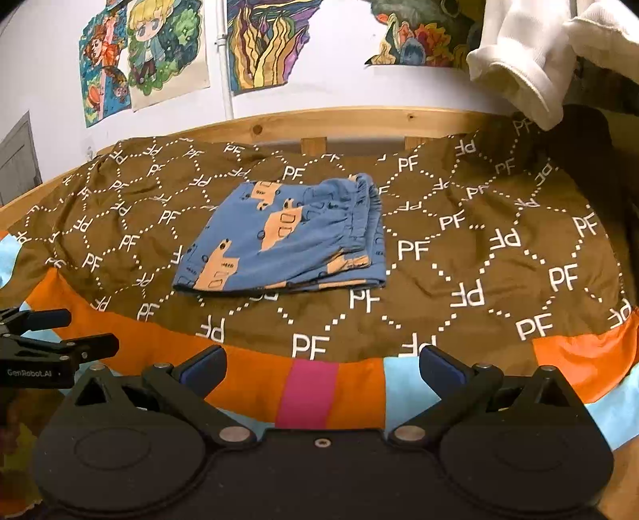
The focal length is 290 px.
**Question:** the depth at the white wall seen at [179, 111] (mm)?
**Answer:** Around 591mm

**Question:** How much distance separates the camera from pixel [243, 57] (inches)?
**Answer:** Around 19.7in

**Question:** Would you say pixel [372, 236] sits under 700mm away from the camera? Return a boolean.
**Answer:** True

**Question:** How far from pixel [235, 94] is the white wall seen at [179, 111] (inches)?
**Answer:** Around 6.4in

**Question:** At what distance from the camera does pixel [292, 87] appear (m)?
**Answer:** Around 0.527m

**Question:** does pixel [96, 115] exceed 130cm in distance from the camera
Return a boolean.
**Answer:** False

